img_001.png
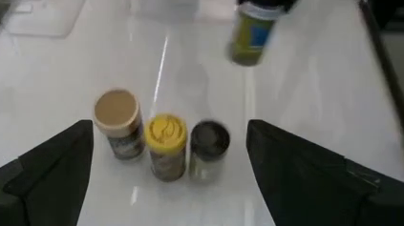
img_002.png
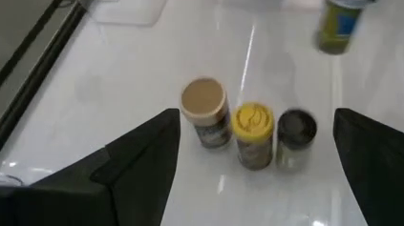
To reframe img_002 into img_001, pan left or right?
Right.

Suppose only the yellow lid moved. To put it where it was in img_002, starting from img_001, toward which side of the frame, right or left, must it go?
Right.

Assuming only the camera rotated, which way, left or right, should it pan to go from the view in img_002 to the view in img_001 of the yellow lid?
Right.

